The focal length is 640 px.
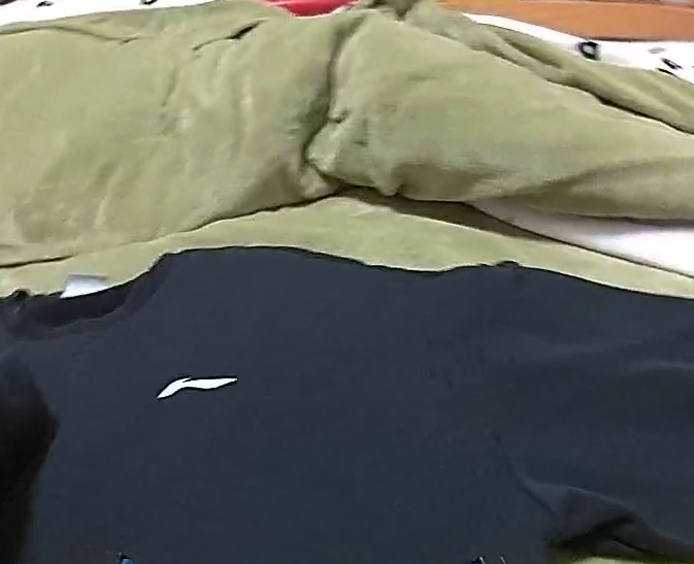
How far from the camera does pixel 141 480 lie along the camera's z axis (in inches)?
12.66

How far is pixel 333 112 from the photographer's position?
58.6 centimetres

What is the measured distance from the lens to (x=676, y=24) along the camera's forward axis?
964 millimetres

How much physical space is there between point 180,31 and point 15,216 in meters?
0.309

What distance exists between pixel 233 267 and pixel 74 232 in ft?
0.682

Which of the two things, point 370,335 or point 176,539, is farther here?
point 370,335

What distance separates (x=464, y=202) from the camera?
55.9 cm

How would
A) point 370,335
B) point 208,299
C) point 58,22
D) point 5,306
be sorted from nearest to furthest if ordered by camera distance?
point 370,335
point 208,299
point 5,306
point 58,22

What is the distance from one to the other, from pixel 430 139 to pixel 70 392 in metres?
0.340

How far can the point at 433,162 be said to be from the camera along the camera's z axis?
51.7 cm

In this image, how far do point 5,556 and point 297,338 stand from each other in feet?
0.736

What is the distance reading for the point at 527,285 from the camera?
0.420 meters

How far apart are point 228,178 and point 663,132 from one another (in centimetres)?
38.4

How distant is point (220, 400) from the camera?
36.8 cm

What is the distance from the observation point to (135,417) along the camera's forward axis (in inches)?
14.39

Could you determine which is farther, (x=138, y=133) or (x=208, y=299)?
(x=138, y=133)

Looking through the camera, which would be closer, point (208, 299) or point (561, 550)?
point (561, 550)

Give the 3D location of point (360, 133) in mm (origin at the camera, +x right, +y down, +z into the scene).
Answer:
(13, -134, 562)

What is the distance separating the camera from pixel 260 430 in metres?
0.345

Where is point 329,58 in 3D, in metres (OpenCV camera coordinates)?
(-0.014, -0.218, 0.591)

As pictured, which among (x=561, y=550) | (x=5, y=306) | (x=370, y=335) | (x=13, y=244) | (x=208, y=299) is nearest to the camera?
(x=561, y=550)

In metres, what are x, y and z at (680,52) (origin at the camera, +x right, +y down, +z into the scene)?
(0.378, -0.279, 0.627)

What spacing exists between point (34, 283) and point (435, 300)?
37.4 centimetres
